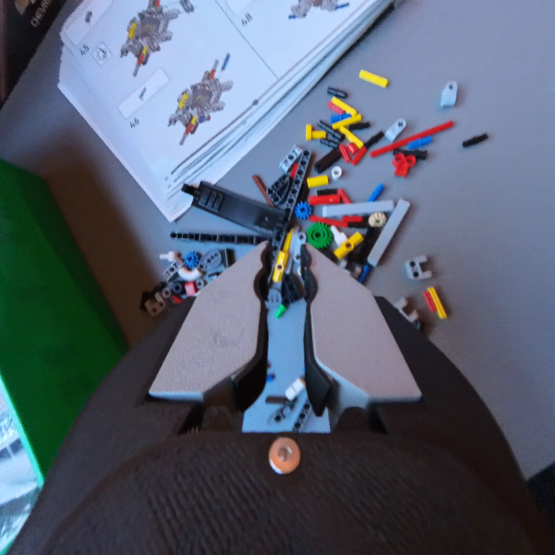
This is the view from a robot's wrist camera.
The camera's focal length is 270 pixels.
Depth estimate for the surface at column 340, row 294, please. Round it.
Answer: ~10 centimeters
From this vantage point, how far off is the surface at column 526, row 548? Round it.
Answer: ~4 centimeters
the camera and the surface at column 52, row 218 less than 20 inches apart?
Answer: yes
